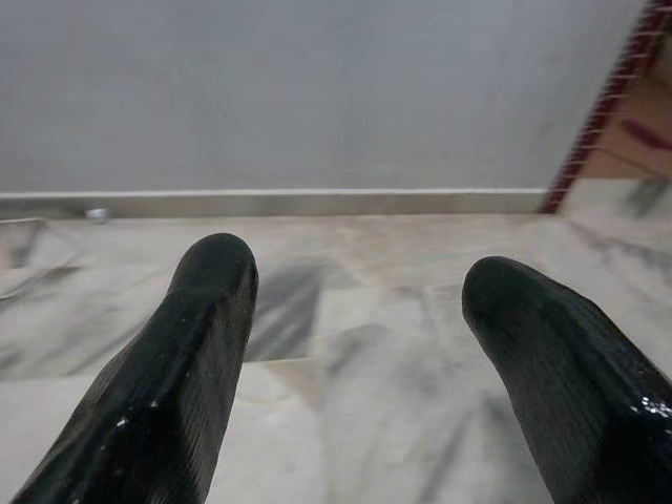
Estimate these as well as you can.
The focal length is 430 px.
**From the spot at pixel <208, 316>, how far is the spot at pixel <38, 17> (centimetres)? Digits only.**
105.9

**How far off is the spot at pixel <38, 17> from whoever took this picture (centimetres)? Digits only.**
82.6

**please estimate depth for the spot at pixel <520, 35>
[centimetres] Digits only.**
94.4

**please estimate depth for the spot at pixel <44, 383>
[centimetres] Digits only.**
83.4

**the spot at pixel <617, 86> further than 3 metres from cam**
No.

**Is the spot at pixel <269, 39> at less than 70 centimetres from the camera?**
No.

